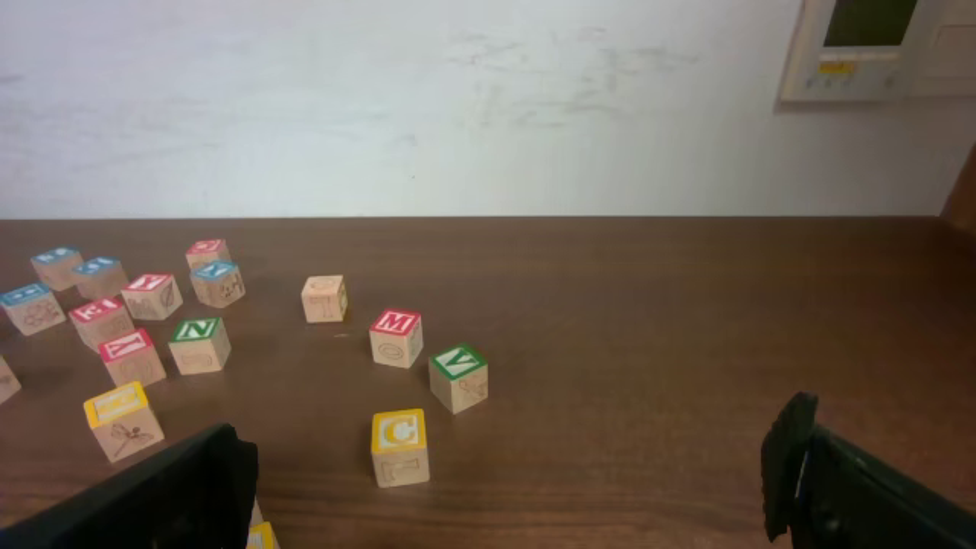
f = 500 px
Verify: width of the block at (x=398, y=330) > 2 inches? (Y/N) N.
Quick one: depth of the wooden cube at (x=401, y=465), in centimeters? Somewhere near 28.2 centimeters.
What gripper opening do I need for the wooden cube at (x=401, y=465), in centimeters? I'd put it at 3.0 centimeters.
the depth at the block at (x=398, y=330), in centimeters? 36.9 centimeters.
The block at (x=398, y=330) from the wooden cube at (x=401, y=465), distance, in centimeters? About 11.1 centimeters, straight-line.
